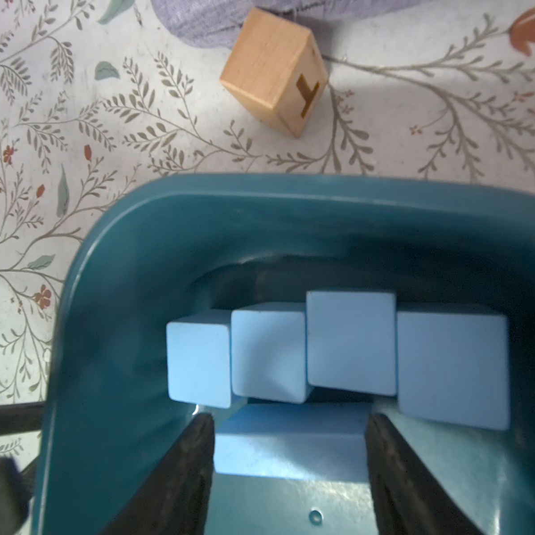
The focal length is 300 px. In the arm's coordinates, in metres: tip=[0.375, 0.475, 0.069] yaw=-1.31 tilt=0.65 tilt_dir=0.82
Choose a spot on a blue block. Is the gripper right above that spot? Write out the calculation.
Blue block: at (289, 446)
Spot straight below the gripper: (306, 416)
Gap right in the picture ≈ -0.005 m
Gap up in the picture ≈ -0.008 m
Picture right, in the arm's axes = (cos(yaw), sin(yaw)) = (cos(-1.31), sin(-1.31)) = (0.258, -0.966)
Picture up, in the arm's axes = (-sin(yaw), cos(yaw)) = (0.966, 0.258)
Move = gap right × picture right + gap up × picture up = -0.005 × (0.258, -0.966) + (-0.008) × (0.966, 0.258) = (-0.009, 0.003) m
Target = tip + move = (0.375, 0.475) + (-0.009, 0.003) = (0.366, 0.478) m
Length of the move = √((-0.009)² + 0.003²) = 0.009 m
Lined up (within 0.02 m)? 0.009 < 0.02, so yes
